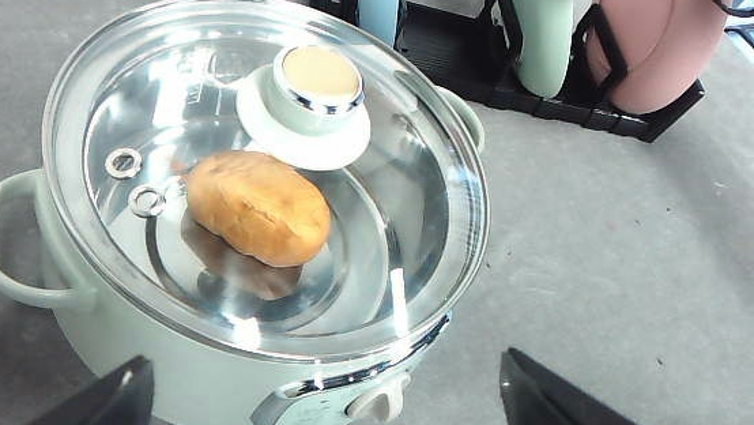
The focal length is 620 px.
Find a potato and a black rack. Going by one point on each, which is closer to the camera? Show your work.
Potato: at (251, 199), depth ≈ 36.3 cm
Black rack: at (468, 53), depth ≈ 67.6 cm
Compare the depths: 36.3 < 67.6
Closer to the camera: potato
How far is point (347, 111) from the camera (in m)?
0.295
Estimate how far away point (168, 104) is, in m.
0.383
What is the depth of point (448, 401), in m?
0.445
